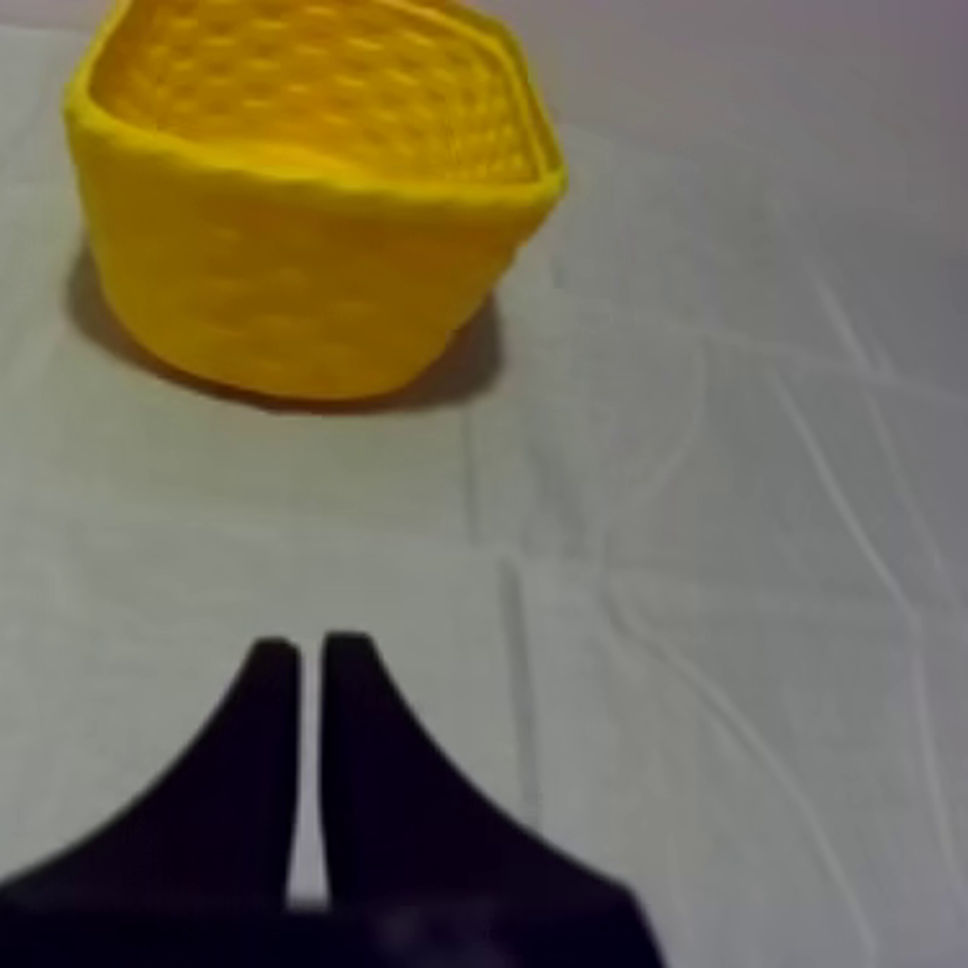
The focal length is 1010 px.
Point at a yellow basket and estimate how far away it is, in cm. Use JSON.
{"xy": [335, 261], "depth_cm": 32.9}
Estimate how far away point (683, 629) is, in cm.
36.0
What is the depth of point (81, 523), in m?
0.33
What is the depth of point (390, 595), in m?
0.34
